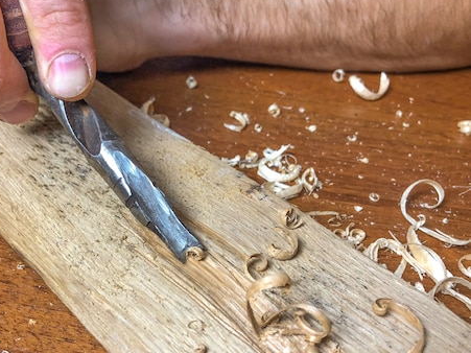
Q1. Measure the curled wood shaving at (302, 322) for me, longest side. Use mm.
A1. 22

